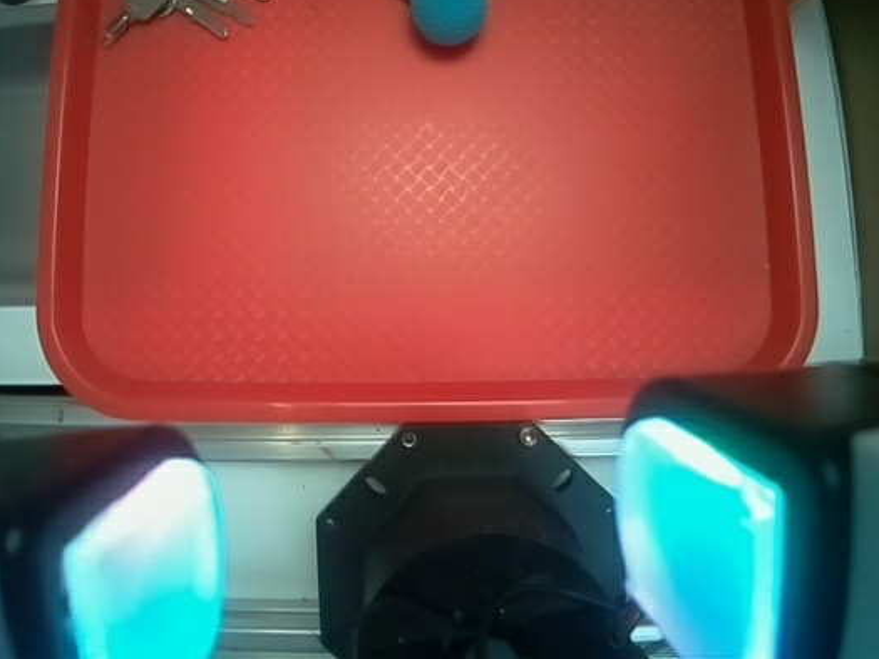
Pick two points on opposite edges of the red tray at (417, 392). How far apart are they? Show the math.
Real size ≈ 40.3 cm
Edge pixels: (46, 148), (802, 148)
Size in pixels = 802 - 46 = 756 px
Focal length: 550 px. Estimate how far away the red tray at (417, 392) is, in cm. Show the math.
Distance from the camera = focal length × real size / size in pixels = 550 × 40.3 / 756 = 29.3 cm
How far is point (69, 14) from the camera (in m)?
0.288
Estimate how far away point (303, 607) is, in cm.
27.8
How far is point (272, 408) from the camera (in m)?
0.273
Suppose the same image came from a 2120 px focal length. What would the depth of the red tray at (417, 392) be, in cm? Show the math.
Distance from the camera = focal length × real size / size in pixels = 2120 × 40.3 / 756 = 113.0 cm
